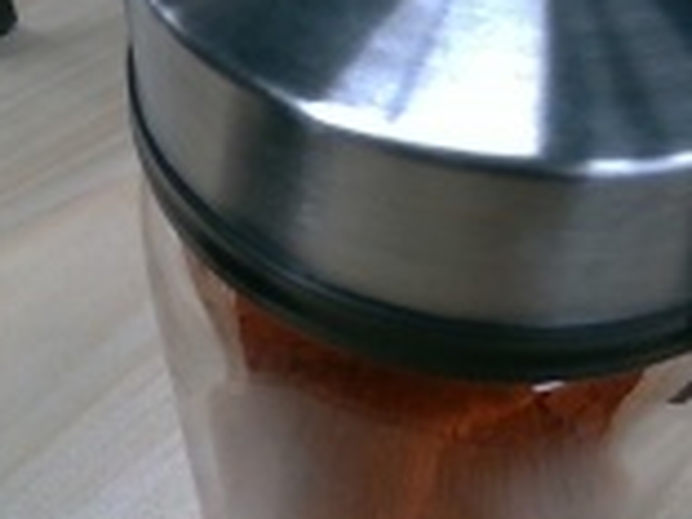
1. Depth ordering question: the spot at (104,352) in front of the spot at (82,46) relative to the camera?
A: No
B: Yes
B
2. I want to know how far the spot at (95,241) is from the camera.
A: 722 mm
B: 411 mm
C: 133 mm
D: 234 mm
D
3. What distance is the spot at (99,232) from the camera at?
A: 438 mm
B: 236 mm
B
